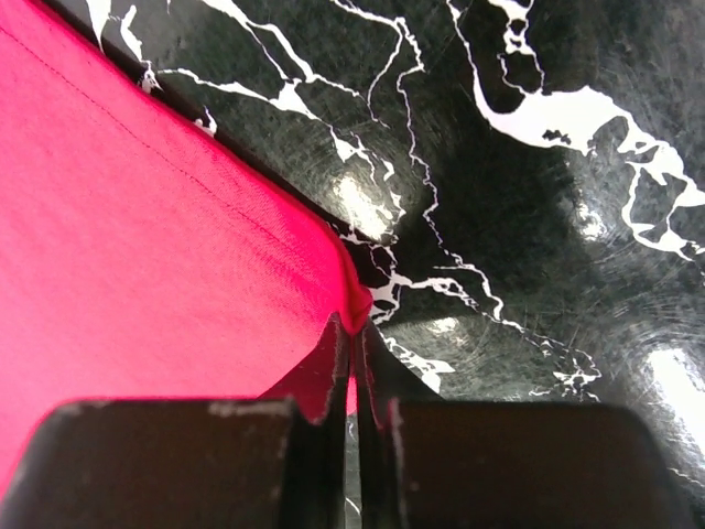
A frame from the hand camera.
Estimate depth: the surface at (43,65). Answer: about 13.6 centimetres
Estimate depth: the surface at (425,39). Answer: about 10.5 centimetres
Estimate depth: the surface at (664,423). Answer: about 13.6 centimetres
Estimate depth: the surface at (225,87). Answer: about 12.5 centimetres
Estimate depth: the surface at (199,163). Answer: about 13.7 centimetres
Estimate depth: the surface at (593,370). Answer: about 13.4 centimetres
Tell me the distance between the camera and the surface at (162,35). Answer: about 12.3 centimetres
